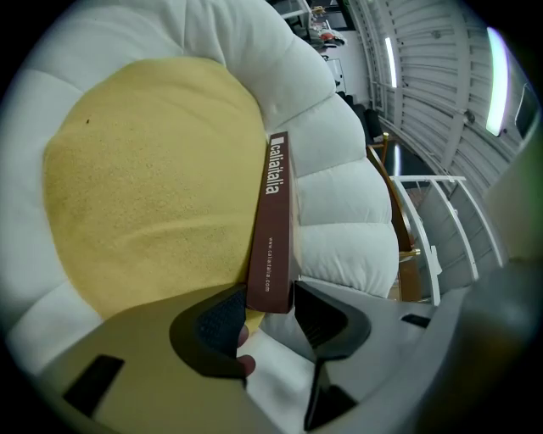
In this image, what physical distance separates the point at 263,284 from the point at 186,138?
0.115 meters

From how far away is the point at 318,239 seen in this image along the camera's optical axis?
0.951ft

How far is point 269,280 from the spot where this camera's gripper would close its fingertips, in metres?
0.025

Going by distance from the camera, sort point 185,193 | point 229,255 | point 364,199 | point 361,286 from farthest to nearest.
point 364,199 → point 361,286 → point 229,255 → point 185,193

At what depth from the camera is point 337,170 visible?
1.054ft

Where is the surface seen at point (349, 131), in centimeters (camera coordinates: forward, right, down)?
(29.0, 22.2, -24.5)

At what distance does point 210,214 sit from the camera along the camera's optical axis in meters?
0.078

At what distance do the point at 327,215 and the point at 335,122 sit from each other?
255mm

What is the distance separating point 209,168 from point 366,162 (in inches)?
18.31

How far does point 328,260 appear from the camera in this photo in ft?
0.862

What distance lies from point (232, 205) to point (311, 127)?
1.015ft

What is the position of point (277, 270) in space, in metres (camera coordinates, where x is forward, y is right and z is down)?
(0.090, 0.005, 0.039)

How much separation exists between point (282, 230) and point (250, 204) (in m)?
0.036

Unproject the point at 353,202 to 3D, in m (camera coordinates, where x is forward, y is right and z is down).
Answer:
(0.303, 0.217, -0.042)

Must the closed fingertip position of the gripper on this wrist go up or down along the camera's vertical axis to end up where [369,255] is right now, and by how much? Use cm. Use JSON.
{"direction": "down", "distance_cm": 3.5}

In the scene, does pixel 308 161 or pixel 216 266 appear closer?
pixel 216 266

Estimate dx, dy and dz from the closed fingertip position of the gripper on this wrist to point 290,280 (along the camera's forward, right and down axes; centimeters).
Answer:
(-2.0, 0.7, -0.6)

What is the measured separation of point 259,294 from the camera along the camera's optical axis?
0.276ft

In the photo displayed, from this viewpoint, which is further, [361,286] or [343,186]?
[343,186]

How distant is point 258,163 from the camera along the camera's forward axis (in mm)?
136

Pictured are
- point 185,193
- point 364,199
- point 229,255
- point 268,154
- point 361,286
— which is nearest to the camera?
point 185,193

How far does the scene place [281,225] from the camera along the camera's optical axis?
0.116 m

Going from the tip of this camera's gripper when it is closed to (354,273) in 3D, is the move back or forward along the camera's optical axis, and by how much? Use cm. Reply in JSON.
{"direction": "forward", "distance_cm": 13.5}

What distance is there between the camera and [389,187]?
47.7cm

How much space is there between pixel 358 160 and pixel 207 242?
45.1 cm

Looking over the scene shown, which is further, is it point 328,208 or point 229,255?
point 328,208

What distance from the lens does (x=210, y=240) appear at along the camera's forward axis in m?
0.075
